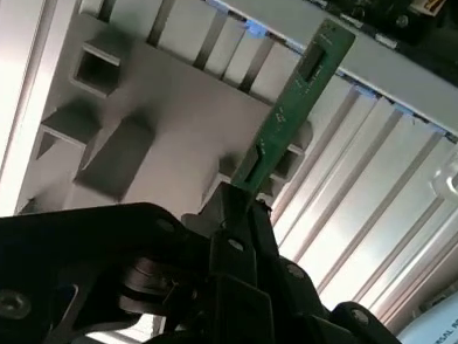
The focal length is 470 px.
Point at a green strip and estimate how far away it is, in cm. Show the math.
Pixel: (324, 54)
Endpoints: (242, 189), (341, 27)
Apparent size = √((341 − 242)² + (189 − 27)²) = 190 px
Real size ≈ 6.3 cm
Depth = focal length × real size / apparent size = 470 × 6.3 / 190 = 15.6 cm
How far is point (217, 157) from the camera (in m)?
0.39
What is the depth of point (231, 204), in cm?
15.4
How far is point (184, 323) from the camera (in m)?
0.10
